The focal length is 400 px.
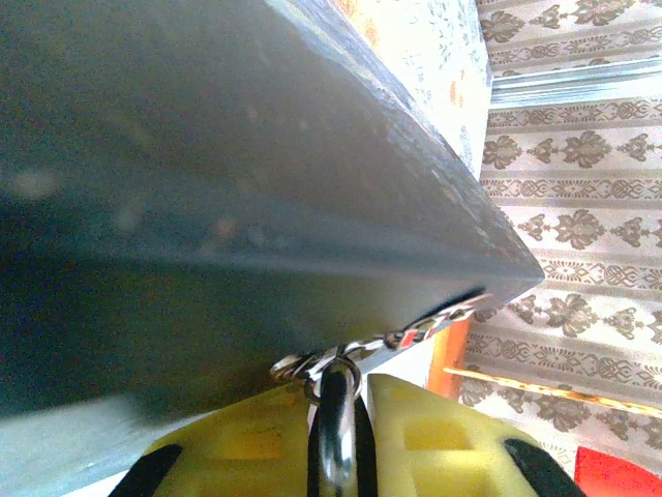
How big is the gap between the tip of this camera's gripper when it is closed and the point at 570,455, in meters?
0.638

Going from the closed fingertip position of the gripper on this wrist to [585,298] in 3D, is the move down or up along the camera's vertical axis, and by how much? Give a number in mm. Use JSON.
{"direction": "down", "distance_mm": 43}

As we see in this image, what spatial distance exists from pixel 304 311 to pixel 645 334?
687mm

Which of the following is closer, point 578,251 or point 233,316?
point 233,316

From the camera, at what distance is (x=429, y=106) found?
0.448 metres

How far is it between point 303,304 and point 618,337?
0.683 meters

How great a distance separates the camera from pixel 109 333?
48 millimetres

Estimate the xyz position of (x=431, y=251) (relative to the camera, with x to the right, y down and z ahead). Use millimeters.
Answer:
(19, 0, 80)

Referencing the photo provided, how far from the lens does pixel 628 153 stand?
0.644 meters

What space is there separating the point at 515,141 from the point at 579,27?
19.6cm

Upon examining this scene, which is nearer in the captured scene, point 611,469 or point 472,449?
point 472,449

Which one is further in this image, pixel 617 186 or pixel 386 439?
pixel 617 186

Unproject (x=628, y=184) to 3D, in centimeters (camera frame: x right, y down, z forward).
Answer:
(46.7, -10.2, 63.3)

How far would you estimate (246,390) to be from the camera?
0.090 meters

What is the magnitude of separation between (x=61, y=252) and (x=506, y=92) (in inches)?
33.08

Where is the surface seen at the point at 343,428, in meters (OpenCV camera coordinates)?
(0.002, 0.029, 0.066)

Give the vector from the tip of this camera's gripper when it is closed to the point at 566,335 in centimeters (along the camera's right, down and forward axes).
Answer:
(35.8, 10.0, 52.7)

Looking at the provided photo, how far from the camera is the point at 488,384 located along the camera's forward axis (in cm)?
64.3

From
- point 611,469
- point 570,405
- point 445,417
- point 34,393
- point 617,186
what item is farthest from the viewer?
point 617,186

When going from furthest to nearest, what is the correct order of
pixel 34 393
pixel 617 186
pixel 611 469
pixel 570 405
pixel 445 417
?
pixel 617 186 > pixel 570 405 > pixel 611 469 > pixel 445 417 > pixel 34 393

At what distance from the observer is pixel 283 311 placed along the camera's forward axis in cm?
6.4

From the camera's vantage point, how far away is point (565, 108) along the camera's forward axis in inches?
27.94

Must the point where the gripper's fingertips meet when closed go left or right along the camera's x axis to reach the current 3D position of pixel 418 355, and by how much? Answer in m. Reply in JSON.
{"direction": "right", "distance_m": 0.099}

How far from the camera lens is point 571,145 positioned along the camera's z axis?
0.689 meters

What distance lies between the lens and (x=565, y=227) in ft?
2.176

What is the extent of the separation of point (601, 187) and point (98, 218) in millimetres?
771

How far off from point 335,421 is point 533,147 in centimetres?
77.5
